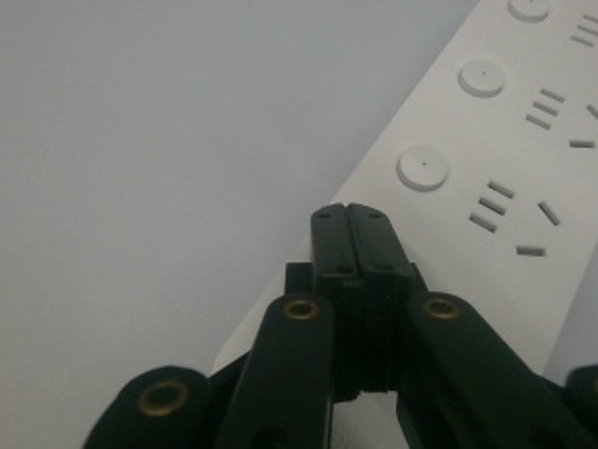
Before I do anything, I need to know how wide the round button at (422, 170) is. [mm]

14

